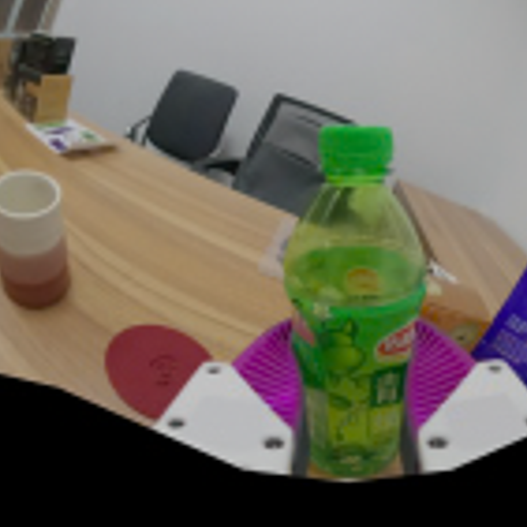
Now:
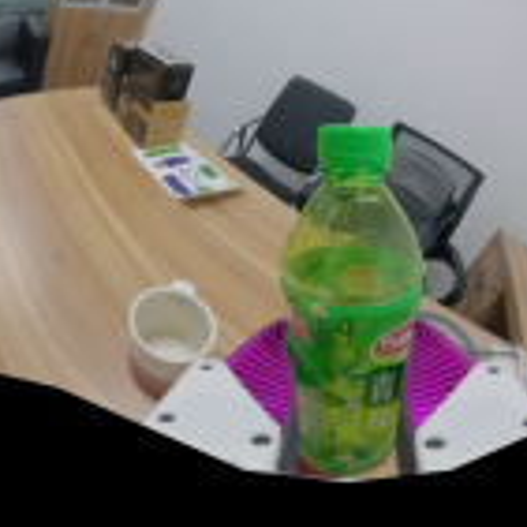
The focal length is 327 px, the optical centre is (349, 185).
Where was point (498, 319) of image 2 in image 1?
hidden
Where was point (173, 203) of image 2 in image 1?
[56, 157]
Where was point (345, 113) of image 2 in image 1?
[226, 99]
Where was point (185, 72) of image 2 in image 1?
[68, 45]
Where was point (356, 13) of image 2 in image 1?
[233, 1]
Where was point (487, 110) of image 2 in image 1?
[368, 73]
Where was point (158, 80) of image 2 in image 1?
[46, 54]
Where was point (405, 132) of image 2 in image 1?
[287, 102]
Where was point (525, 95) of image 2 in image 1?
[404, 53]
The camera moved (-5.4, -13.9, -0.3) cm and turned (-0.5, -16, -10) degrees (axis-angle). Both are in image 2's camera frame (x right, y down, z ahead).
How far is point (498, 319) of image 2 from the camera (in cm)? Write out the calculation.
Match in image 1: hidden, so can't triangulate
Estimated depth ≈ 84.7 cm
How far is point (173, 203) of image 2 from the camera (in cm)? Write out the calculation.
Match in image 1: (56, 157)
Lens distortion: too large to triangulate
Estimated depth ≈ 44.4 cm
